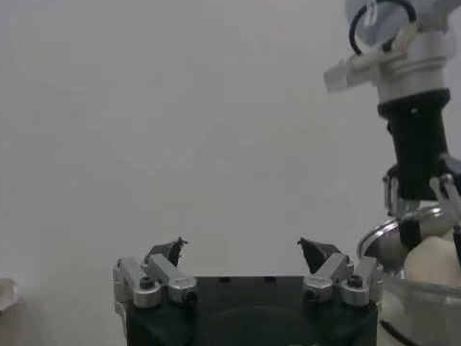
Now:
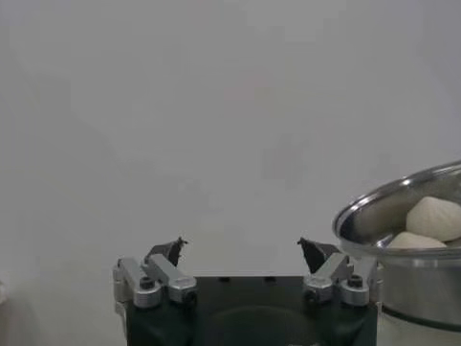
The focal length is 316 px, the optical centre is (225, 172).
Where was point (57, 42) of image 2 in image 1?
[88, 51]
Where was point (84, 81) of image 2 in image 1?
[110, 90]
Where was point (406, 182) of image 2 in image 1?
[435, 210]
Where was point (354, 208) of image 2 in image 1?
[379, 233]
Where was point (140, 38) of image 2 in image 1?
[167, 50]
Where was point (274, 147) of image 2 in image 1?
[294, 164]
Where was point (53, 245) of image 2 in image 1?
[68, 250]
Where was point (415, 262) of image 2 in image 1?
[447, 299]
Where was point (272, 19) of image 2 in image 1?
[299, 37]
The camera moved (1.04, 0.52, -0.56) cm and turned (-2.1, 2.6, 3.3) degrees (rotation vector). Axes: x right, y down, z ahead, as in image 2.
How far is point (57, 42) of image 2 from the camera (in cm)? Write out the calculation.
Same point in image 1: (88, 51)
Lens distortion: small
Without the rotation = (88, 51) rotated by (2.1, -2.6, -3.3) degrees = (61, 44)
Shift in x = 61 − 57 = 4 px, too small to triangulate
Depth by eye ≈ 61.5 cm
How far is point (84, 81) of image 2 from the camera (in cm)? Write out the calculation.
Same point in image 1: (110, 90)
Lens distortion: small
Without the rotation = (110, 90) rotated by (2.1, -2.6, -3.3) degrees = (87, 83)
Shift in x = 87 − 84 = 3 px, too small to triangulate
Depth by eye ≈ 62.2 cm
